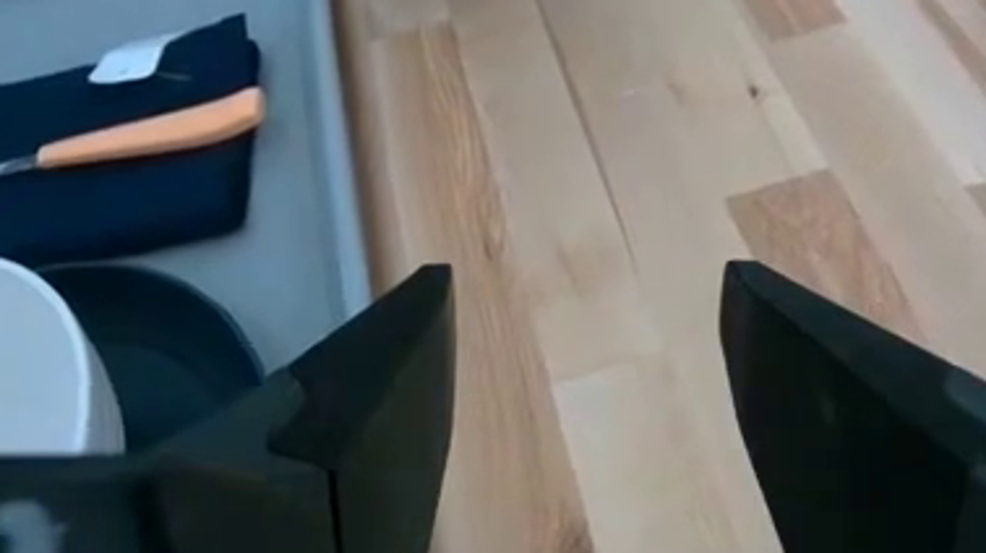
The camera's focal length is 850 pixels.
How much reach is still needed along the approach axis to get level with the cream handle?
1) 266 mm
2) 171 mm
1
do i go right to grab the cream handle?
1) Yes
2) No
2
